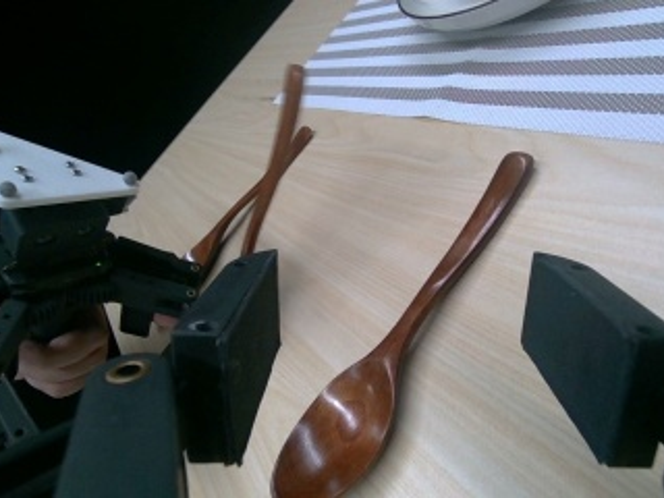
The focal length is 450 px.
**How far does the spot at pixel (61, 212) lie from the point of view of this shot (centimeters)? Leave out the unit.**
22.4

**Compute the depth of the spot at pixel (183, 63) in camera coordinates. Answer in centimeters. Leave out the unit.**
64.2

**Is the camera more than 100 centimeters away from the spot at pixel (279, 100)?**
No

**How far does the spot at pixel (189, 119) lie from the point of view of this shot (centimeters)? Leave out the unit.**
66.9

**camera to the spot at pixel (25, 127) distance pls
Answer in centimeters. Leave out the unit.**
57.3

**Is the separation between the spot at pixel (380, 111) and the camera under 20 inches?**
Yes

